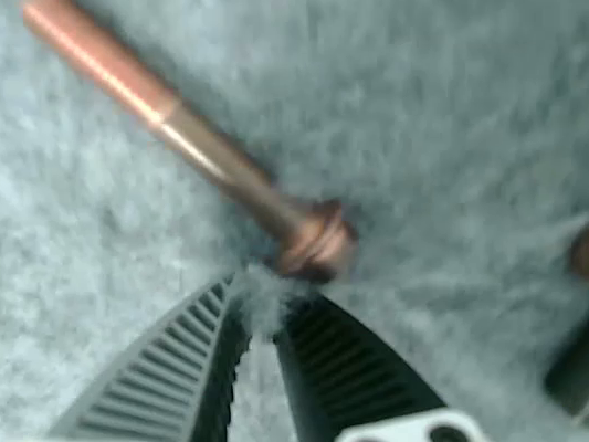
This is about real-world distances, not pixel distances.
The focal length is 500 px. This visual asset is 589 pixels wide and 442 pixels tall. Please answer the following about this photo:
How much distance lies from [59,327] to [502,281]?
11.6 cm

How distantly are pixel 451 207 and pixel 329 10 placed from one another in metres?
0.052

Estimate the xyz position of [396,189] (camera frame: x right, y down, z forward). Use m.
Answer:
(0.024, -0.007, 0.117)

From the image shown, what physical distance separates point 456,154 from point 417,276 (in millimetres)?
33

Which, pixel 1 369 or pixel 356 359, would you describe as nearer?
pixel 356 359

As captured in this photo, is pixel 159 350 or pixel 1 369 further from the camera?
pixel 1 369

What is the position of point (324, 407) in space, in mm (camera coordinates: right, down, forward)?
(5, 33, 89)

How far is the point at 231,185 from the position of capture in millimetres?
111

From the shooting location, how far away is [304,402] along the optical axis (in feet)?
0.306

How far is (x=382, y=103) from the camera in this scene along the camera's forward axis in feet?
0.358

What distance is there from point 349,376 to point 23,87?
3.58 inches

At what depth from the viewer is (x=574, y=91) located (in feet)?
0.353

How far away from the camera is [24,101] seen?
11.0 cm

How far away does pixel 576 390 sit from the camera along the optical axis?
13.0 centimetres

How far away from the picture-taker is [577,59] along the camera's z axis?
105 millimetres

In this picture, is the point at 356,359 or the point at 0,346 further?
the point at 0,346

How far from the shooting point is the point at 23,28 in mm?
104

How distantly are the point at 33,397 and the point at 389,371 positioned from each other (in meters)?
0.106

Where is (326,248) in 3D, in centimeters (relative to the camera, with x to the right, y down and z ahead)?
(0.7, 0.6, 11.3)

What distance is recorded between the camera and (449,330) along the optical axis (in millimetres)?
132
